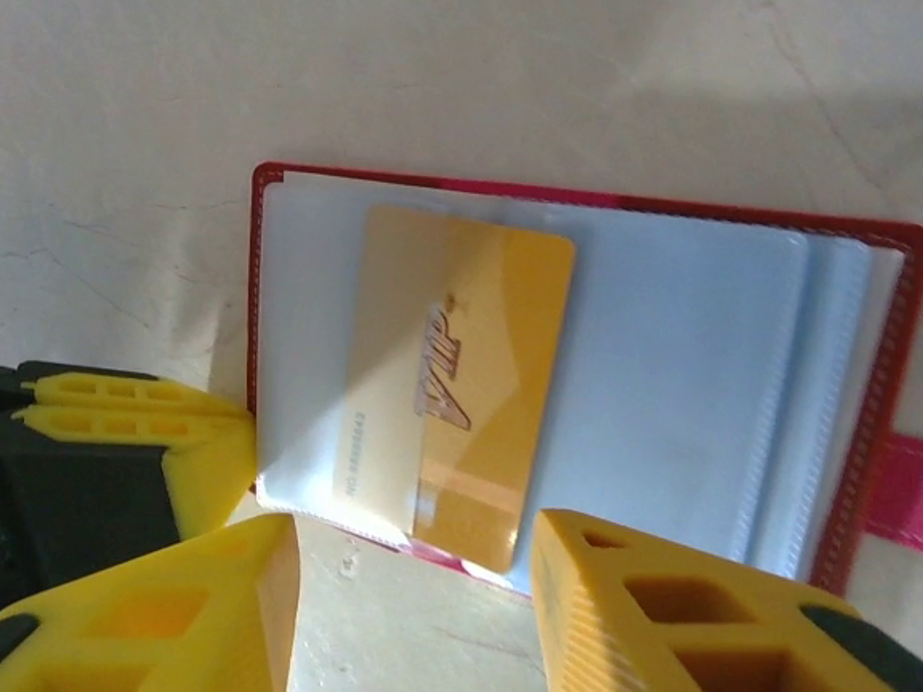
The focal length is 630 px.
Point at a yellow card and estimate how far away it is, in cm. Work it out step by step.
Location: (462, 298)
Edges: (415, 536), (474, 221)
Span in the image = √((474 - 415)² + (536 - 221)²) = 320 px
Real span ≈ 8.5 cm
Distance from the camera = focal length · real span / span in the image = 630 · 8.5 / 320 = 16.7 cm
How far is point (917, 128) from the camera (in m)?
0.119
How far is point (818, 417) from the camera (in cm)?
12.2
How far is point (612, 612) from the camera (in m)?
0.063
